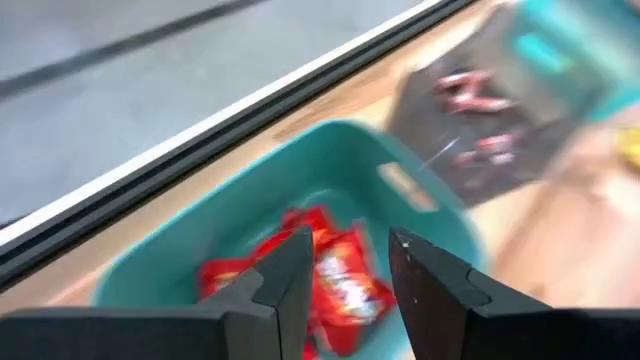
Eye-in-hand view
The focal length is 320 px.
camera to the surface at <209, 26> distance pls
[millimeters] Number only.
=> 1534
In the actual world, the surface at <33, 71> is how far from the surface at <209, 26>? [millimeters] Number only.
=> 725
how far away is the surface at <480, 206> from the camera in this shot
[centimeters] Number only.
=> 31.6
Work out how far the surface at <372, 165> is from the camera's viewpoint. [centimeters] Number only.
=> 24.7
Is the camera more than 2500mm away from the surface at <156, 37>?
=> No.
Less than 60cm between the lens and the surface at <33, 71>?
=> No.
